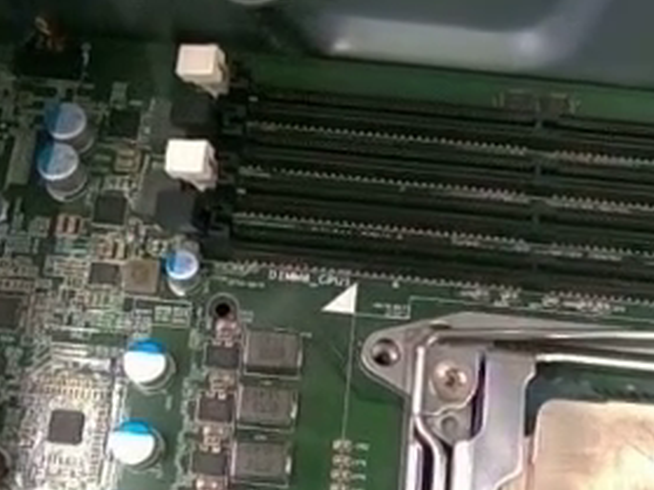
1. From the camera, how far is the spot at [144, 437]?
~164 mm
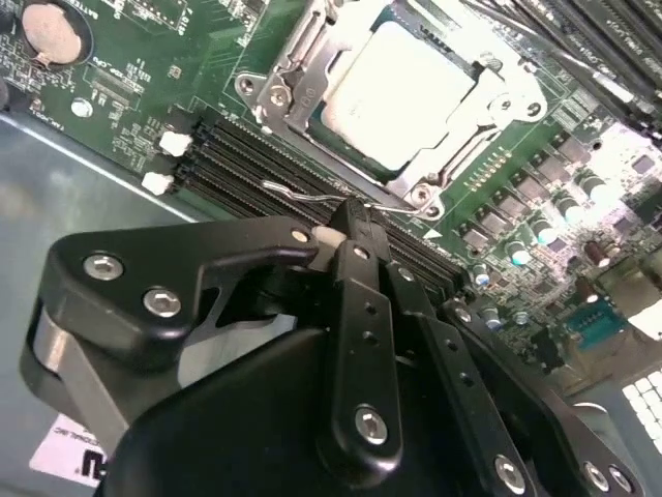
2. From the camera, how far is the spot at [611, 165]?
~165 mm
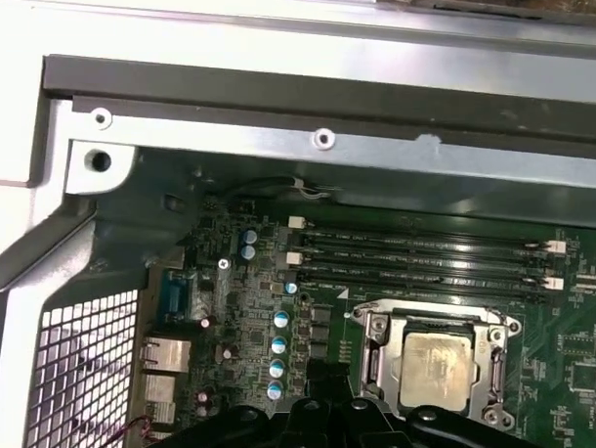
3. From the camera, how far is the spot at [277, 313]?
~224 mm
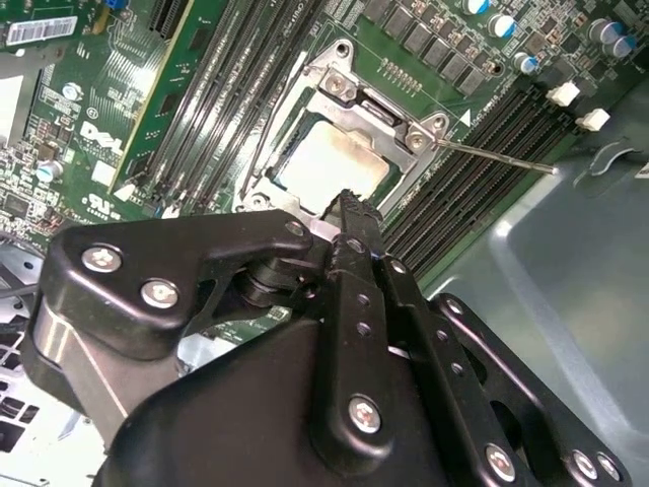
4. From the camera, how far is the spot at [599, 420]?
~131 mm
